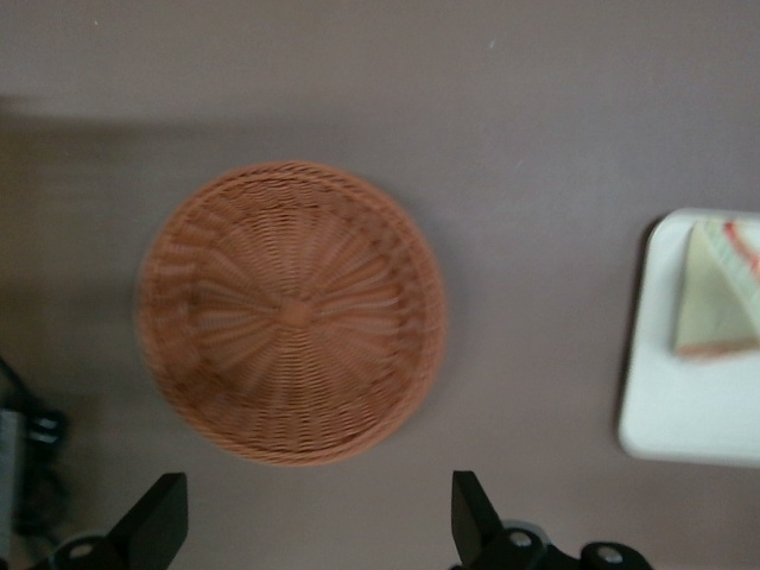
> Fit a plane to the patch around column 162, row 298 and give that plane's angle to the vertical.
~30 deg
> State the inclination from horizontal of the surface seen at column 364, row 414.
~54 deg
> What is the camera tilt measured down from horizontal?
~83 deg
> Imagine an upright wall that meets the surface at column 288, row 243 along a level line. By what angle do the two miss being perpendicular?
~3 deg
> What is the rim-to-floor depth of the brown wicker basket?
~4.7 cm
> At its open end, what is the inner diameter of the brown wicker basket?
~27.5 cm
